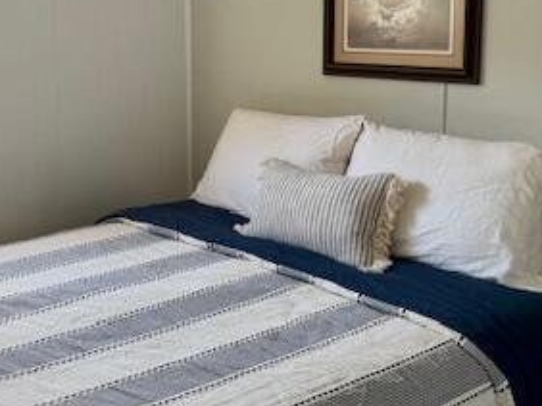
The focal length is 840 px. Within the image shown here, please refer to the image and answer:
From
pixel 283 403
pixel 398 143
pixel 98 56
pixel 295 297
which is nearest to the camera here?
pixel 283 403

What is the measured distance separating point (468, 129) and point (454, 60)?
26cm

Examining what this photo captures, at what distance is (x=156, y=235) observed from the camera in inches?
126

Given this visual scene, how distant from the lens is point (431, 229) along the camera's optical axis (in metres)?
2.85

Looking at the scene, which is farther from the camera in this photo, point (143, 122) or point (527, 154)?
point (143, 122)

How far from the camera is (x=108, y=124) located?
12.3 ft

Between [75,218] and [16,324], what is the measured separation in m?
1.42

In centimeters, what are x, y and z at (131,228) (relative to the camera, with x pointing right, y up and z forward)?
(-55, -10, 328)

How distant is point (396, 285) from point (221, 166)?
1119 millimetres

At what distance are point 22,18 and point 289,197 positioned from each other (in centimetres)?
136

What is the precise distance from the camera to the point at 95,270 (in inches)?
109

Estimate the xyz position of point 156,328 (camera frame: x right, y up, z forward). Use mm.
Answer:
(-317, -343, 2334)

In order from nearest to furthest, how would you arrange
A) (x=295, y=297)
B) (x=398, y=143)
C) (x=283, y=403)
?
(x=283, y=403) → (x=295, y=297) → (x=398, y=143)

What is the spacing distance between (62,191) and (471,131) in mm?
1712

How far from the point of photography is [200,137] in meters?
4.13

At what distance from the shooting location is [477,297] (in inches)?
100

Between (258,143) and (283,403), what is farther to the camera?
(258,143)

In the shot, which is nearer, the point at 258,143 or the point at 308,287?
the point at 308,287

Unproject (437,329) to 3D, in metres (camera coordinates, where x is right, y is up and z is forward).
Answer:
(0.44, -0.33, 2.37)

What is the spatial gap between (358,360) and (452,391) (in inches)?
9.4

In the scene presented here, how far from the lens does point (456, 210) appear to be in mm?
2802

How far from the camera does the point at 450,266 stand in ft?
9.15

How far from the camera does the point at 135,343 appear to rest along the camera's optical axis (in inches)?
87.9
